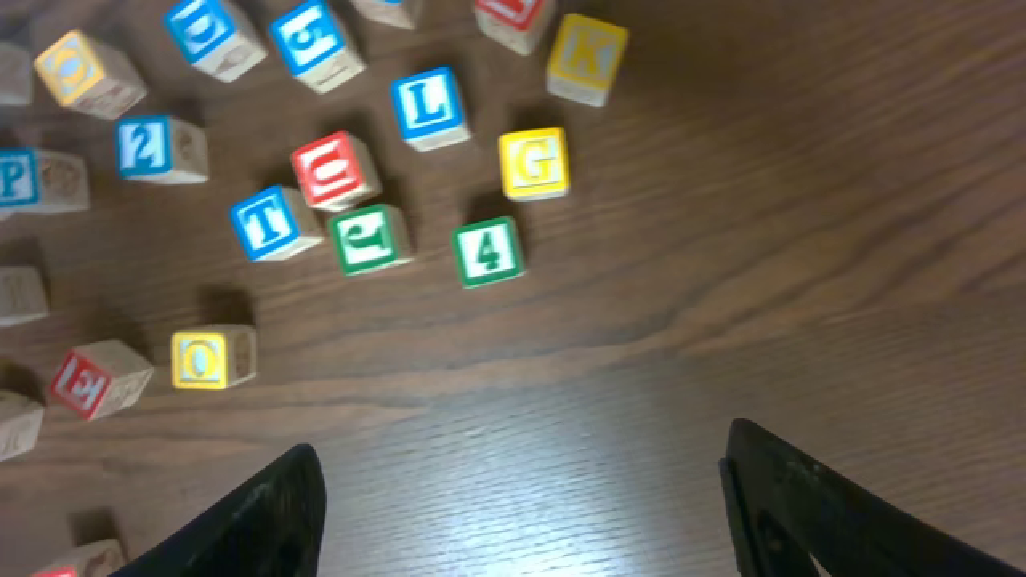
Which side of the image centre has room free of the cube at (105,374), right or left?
Right
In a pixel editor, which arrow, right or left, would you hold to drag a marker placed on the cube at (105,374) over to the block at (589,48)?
Right
